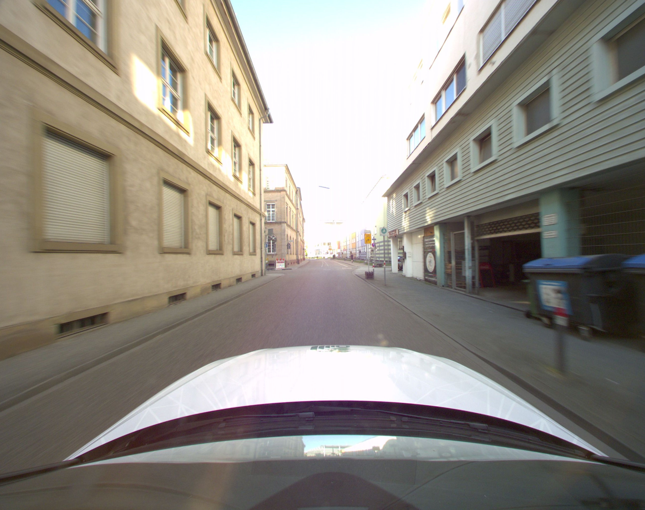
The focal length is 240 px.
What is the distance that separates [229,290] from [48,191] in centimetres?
811

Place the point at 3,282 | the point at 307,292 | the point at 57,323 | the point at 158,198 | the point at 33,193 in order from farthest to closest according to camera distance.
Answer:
the point at 307,292 > the point at 158,198 > the point at 57,323 > the point at 33,193 > the point at 3,282

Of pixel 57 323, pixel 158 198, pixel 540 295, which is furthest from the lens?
pixel 158 198

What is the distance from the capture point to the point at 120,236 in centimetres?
566

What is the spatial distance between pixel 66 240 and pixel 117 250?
3.10 ft

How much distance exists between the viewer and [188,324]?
6114 millimetres

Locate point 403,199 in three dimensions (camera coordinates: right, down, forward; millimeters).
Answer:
(5044, -3521, 15791)

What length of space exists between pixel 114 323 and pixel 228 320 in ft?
8.00

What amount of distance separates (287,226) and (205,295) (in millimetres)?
24538

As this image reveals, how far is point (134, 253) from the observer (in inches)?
238

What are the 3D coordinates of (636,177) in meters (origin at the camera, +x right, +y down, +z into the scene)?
(6.04, -1.46, 4.71)

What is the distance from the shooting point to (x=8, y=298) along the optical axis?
3.71m

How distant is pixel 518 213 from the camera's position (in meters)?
7.33

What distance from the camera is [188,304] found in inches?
328

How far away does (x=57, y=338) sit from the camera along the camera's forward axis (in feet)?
14.2

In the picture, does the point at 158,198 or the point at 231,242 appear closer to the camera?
the point at 158,198

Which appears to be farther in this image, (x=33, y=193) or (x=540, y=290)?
(x=540, y=290)

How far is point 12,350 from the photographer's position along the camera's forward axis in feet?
12.2

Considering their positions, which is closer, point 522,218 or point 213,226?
point 522,218

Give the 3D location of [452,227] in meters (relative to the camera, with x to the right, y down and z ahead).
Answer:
(5.94, -1.22, 11.45)

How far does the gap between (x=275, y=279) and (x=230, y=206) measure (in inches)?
252

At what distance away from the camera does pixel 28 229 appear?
3.98 metres

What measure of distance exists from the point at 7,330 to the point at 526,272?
9.35 meters
